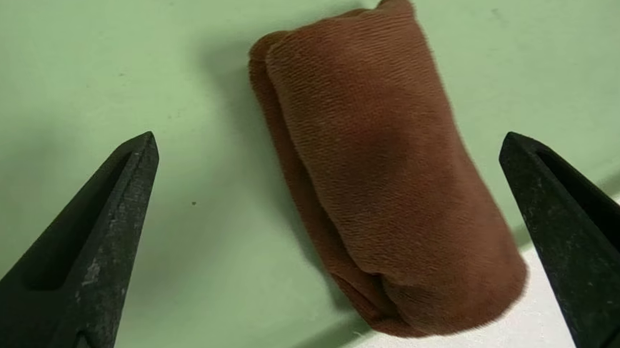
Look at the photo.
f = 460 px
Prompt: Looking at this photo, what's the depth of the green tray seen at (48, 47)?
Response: 18.5 centimeters.

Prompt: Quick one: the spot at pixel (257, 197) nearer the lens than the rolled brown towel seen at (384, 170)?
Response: No.

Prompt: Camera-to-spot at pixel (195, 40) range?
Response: 20.1 centimeters.

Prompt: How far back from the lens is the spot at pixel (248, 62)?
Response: 19.4 centimeters.

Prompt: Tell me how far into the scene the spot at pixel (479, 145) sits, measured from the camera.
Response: 23.9 centimeters.

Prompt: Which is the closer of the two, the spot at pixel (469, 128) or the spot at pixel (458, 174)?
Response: The spot at pixel (458, 174).

